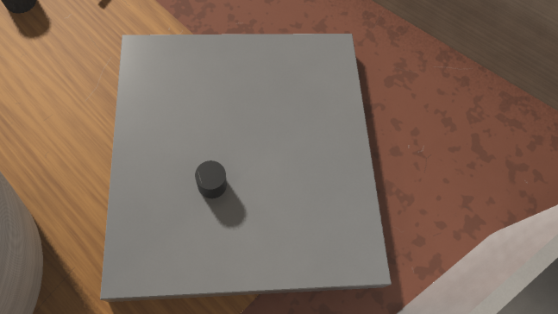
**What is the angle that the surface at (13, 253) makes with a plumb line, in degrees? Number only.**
8

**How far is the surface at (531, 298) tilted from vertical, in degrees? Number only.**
90

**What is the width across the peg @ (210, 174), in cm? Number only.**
1.7

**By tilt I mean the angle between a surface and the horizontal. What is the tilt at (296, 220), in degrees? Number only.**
0

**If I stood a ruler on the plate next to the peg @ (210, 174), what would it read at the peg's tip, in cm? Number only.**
1.7

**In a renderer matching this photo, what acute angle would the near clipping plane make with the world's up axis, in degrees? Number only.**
67

